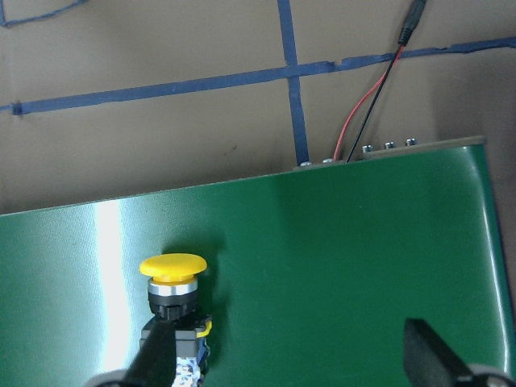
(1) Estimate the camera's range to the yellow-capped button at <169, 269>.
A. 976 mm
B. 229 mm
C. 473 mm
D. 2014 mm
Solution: B
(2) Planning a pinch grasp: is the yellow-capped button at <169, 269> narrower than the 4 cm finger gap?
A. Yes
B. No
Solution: A
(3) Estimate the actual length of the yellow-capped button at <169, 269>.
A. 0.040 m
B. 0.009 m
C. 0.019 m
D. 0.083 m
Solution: A
